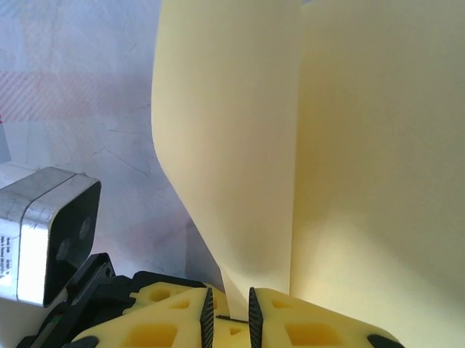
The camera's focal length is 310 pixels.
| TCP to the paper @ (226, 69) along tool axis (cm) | 4.8 |
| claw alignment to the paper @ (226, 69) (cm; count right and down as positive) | -0.1, -6.2 |
